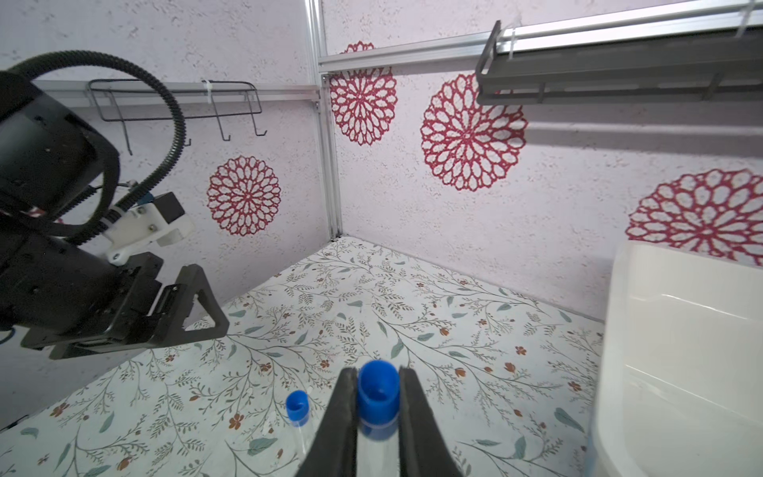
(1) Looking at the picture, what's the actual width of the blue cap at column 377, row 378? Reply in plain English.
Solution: I'd estimate 0.013 m.
